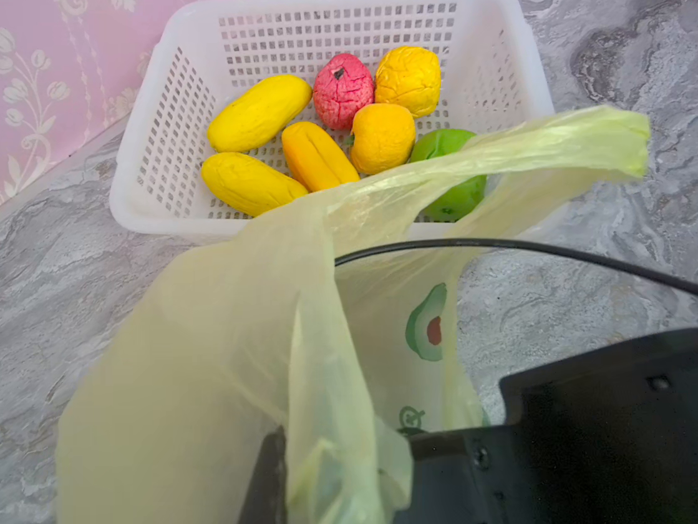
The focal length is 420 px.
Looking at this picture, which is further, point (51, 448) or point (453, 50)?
point (453, 50)

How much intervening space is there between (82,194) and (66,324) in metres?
0.145

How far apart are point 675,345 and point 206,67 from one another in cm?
45.5

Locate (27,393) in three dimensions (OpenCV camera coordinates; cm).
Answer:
(-29.8, 11.4, 36.2)

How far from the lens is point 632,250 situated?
1.365 feet

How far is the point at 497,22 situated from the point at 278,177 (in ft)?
0.813

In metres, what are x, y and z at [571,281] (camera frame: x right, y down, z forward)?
(0.190, 0.012, 0.405)

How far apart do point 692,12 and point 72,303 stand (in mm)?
759

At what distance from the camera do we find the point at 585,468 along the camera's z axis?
13.1 cm

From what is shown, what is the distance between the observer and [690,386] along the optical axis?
113mm

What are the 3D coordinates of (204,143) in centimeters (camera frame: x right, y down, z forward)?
(-15.9, -12.2, 43.3)

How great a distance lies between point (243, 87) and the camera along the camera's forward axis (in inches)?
18.42

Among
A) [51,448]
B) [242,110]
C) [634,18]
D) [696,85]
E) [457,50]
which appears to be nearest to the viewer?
[51,448]

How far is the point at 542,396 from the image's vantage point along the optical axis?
0.469 ft

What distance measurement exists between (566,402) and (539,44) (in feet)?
1.646

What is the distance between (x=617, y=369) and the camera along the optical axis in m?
0.123

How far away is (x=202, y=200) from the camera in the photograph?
16.30 inches

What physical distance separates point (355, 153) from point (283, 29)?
150 mm

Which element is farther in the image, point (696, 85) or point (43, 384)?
point (696, 85)

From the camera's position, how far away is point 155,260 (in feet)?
1.355

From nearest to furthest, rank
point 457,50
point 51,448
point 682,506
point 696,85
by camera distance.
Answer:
point 682,506, point 51,448, point 457,50, point 696,85

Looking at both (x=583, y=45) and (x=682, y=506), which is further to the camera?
(x=583, y=45)

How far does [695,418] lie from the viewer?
11.2 cm
